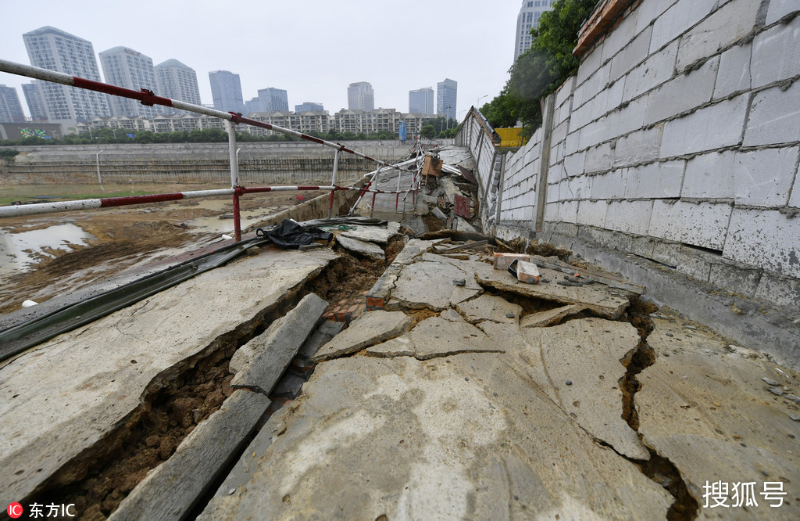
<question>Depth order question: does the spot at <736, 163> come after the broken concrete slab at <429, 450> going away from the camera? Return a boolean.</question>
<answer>True</answer>
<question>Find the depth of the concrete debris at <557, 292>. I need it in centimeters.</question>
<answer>~248.3 centimeters</answer>
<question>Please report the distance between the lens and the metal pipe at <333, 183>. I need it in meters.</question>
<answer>~4.616 meters</answer>
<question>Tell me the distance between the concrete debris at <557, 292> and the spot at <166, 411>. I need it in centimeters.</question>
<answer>~234.5 centimeters</answer>
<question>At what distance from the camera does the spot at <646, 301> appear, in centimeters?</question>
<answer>~253.3 centimeters</answer>
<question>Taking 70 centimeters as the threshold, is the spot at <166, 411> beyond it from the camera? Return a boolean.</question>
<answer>True</answer>
